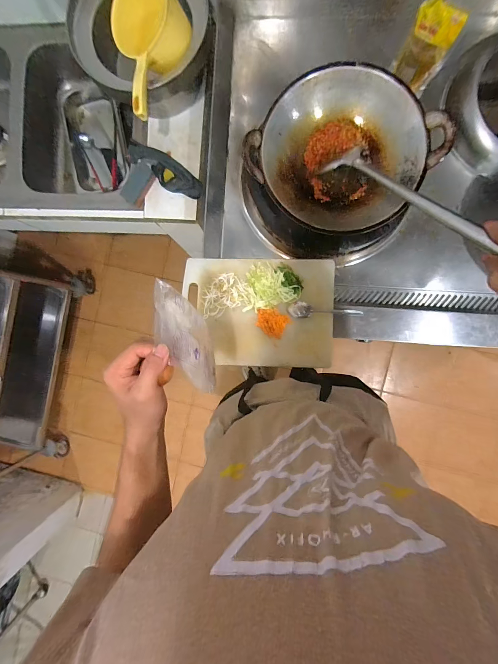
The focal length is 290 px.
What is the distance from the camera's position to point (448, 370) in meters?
1.359

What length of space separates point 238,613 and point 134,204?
2.681 ft

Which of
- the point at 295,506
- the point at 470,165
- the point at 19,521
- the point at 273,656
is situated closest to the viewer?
the point at 273,656

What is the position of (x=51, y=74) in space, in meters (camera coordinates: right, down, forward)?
(-0.545, -0.711, 0.797)

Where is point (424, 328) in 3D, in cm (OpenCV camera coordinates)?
(39.6, -0.9, 65.2)

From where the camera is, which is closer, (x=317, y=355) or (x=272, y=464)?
(x=272, y=464)

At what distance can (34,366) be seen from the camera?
48.43 inches

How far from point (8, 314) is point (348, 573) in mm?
1280

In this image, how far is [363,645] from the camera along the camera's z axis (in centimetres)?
13.5

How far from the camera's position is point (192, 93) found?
69.2cm

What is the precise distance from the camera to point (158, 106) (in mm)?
674

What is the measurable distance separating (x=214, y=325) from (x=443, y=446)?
1.387 metres

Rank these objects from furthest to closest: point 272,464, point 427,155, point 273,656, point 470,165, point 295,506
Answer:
point 470,165 > point 427,155 > point 272,464 > point 295,506 > point 273,656

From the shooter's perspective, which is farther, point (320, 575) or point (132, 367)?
point (132, 367)

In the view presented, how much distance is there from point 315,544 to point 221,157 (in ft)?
2.396

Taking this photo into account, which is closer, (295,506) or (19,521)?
(295,506)

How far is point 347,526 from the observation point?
0.198m

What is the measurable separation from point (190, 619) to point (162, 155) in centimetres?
84.6

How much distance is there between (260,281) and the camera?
2.023 feet

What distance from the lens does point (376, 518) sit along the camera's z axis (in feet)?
0.660

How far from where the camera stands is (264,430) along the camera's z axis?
1.168 feet

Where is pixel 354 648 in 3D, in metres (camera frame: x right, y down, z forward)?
(0.049, 0.148, 0.135)

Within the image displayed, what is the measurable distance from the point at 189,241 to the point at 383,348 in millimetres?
1019
